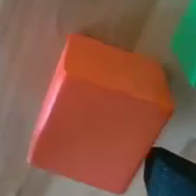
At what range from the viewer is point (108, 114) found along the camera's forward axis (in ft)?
0.326

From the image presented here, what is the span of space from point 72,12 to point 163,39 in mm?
29

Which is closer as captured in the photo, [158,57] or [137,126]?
[137,126]

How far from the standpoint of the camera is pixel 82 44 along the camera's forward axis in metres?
0.113

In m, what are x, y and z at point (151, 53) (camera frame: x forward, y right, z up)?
(0.124, 0.016, 0.014)

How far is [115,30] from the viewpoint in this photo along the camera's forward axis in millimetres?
121

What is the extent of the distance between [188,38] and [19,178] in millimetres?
83

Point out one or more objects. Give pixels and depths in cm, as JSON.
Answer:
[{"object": "red cube", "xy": [101, 113], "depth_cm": 9.9}]

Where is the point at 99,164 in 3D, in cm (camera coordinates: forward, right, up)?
(10.6, 0.0, -1.8)

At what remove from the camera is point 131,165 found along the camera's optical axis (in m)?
0.107

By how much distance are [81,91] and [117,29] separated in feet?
0.107

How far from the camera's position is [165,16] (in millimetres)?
119

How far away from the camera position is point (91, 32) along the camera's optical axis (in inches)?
4.76

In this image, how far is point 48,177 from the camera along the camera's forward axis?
148 millimetres

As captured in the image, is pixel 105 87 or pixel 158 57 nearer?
pixel 105 87

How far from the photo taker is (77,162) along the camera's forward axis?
0.349ft
